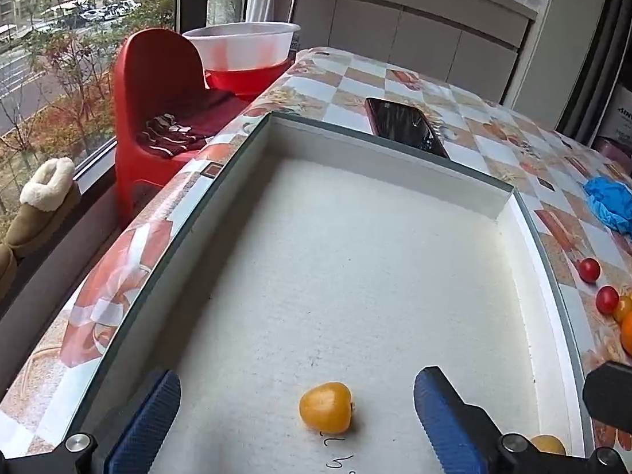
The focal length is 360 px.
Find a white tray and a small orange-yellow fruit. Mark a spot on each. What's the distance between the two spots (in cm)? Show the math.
White tray: pixel (361, 262), depth ≈ 20.6 cm
Small orange-yellow fruit: pixel (326, 407), depth ≈ 12.4 cm
Difference in the image plane ≈ 6.3 cm
Depth difference = 20.6 - 12.4 = 8.2 cm
Total distance = sqrt(difference in the image plane^2 + depth difference^2) = sqrt(6.3^2 + 8.2^2) = 10.3 cm
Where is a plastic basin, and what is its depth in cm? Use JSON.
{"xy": [230, 47], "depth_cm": 87.6}
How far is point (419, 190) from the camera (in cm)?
27.0
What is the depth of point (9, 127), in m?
0.79
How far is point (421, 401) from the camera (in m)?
0.11
